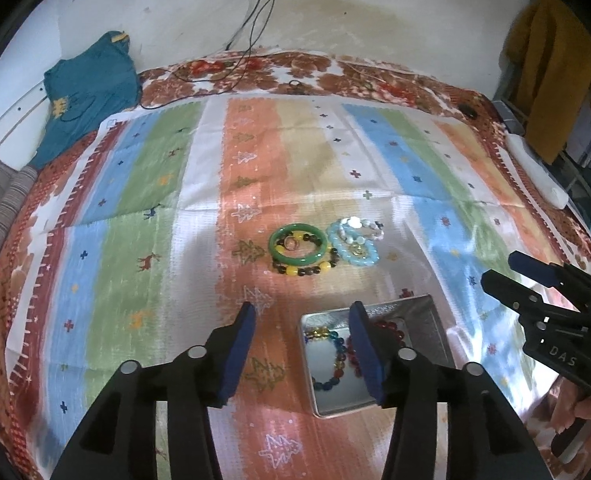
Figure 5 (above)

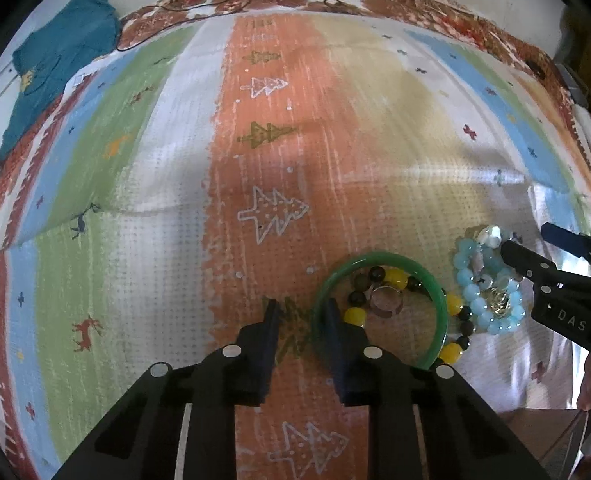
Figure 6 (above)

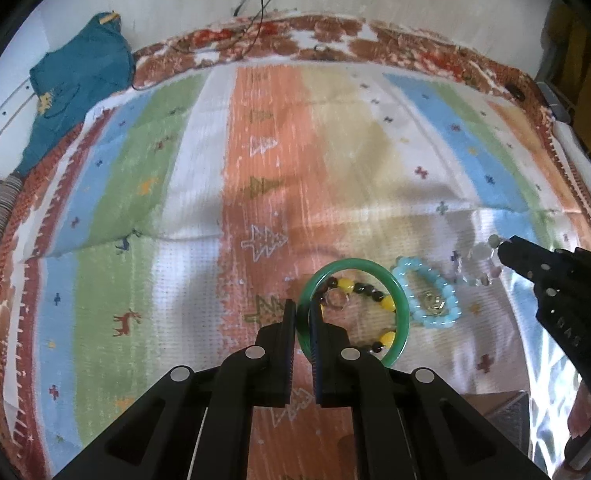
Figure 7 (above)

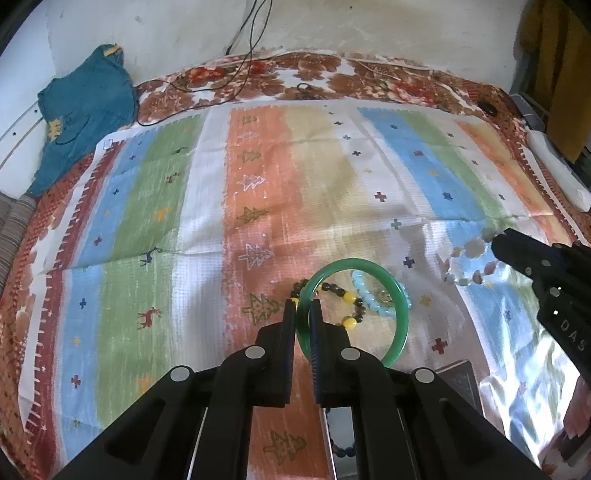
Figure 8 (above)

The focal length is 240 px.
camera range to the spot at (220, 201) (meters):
0.33
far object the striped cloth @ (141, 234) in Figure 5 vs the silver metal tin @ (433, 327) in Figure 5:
striped cloth
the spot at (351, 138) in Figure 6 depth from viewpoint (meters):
0.16
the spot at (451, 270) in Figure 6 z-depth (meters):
0.13
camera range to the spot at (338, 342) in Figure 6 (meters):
0.08
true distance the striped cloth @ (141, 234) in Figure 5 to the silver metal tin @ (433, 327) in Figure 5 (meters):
0.38
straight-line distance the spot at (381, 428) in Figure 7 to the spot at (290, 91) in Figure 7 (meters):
0.42
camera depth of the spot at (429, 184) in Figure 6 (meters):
0.15
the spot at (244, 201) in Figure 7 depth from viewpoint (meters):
0.23
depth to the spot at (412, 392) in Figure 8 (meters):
0.06
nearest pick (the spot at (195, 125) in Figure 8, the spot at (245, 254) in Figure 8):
spot at (245, 254) in Figure 8
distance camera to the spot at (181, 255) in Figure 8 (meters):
0.28
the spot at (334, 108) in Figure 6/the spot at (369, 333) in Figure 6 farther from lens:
spot at (334, 108) in Figure 6
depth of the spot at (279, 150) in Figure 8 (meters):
0.41
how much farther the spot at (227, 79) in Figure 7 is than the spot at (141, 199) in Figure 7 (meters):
0.13
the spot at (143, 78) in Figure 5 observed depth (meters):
0.60
